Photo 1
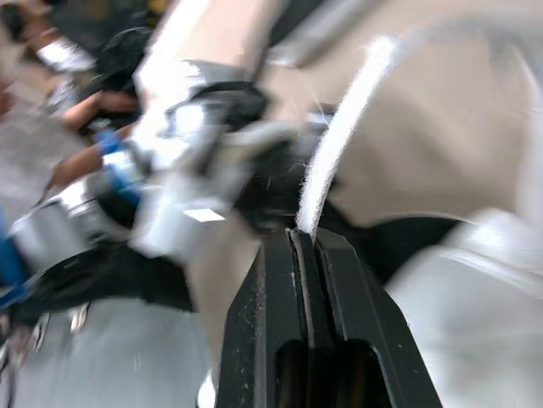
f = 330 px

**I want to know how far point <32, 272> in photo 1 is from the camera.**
About 26.4 cm.

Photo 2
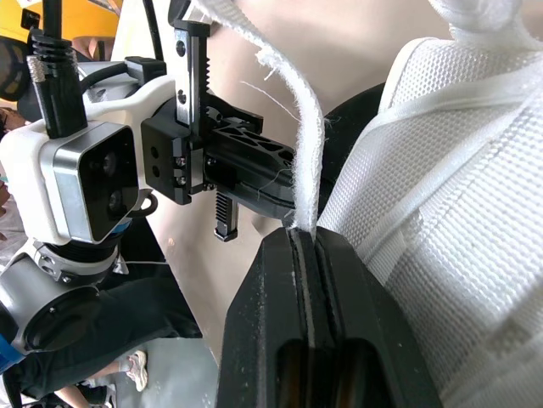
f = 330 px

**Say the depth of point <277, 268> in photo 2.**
Somewhere near 6.8 cm.

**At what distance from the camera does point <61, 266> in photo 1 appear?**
Maybe 26.7 cm.

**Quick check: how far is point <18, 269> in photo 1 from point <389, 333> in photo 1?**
Straight line: 30.5 cm.

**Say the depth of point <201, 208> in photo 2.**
Roughly 28.8 cm from the viewpoint.

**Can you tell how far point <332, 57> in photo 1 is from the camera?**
About 28.7 cm from the camera.

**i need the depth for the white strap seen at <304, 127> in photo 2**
10.1 cm or so.

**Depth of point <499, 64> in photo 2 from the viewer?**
The camera is 8.3 cm from point <499, 64> in photo 2.

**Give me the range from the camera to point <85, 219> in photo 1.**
26.6 cm or so.

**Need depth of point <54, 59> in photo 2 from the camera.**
I'd say 11.2 cm.

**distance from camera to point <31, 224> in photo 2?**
Its depth is about 12.8 cm.

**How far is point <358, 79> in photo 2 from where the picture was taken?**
Estimated at 15.9 cm.

